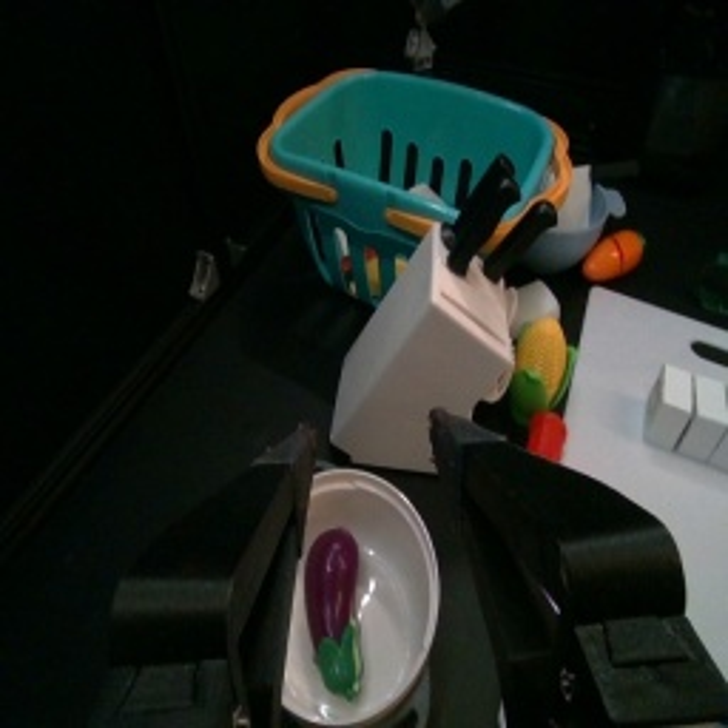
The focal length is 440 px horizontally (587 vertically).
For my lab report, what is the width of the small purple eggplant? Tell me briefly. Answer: Maybe 2.6 centimetres.
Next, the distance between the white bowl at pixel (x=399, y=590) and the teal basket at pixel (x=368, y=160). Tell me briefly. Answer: The distance is about 36.9 centimetres.
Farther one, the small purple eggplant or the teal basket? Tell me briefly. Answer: The teal basket is the farther one.
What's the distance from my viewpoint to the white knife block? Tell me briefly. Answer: It's 27.7 centimetres away.
